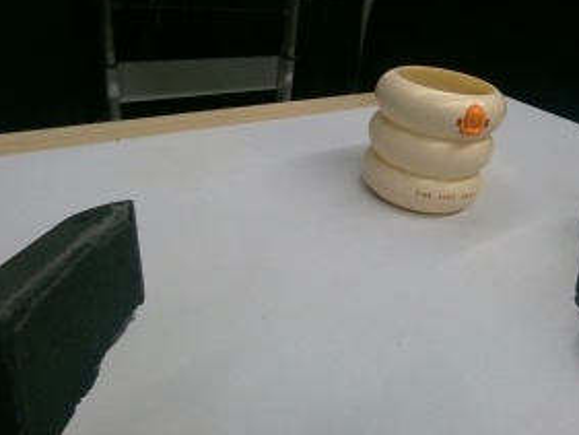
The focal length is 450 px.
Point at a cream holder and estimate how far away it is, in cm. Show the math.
Location: (441, 112)
Edges: (369, 124), (491, 155)
Size in the image = sqrt((491 - 369)^2 + (155 - 124)^2) = 126 px
Physical size: about 9.8 cm
Distance = focal length * physical size / size in the image = 450 * 9.8 / 126 = 35.0 cm
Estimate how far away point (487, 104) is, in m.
0.325
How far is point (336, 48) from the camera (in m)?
2.266
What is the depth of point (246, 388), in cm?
20.5
